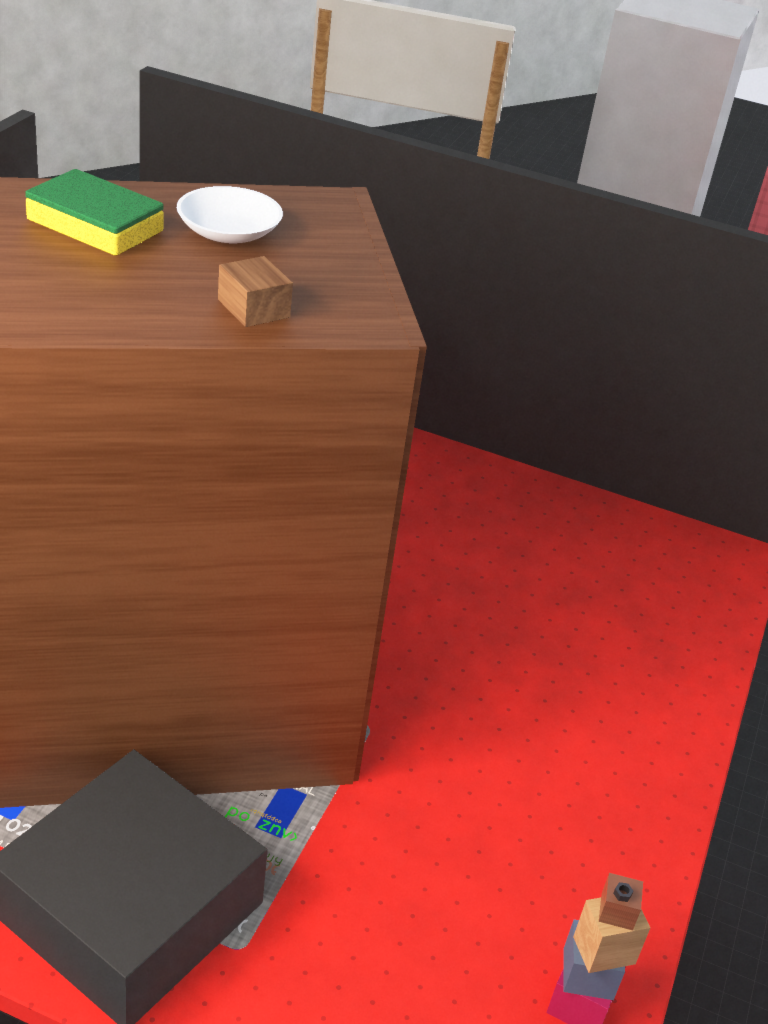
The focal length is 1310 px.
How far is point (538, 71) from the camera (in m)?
4.666
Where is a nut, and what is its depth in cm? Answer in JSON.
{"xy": [621, 895], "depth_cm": 102.7}
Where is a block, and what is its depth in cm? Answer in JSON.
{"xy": [617, 908], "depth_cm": 103.2}
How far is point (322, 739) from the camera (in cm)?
125.6
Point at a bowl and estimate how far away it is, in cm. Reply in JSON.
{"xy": [229, 213], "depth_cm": 112.4}
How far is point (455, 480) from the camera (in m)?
1.724
